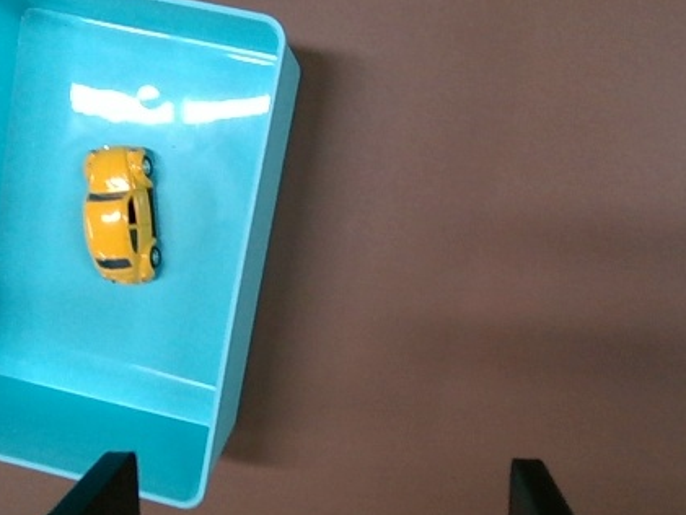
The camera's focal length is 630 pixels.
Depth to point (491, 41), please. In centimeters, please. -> ~45.1 centimeters.
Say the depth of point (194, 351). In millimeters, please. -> ~514 millimeters.
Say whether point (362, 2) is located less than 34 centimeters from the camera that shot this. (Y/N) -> N.
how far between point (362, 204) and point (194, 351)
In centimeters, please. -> ~18.0 centimeters.
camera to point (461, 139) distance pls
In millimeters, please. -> ~464 millimeters.
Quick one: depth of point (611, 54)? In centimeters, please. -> ~44.2 centimeters.
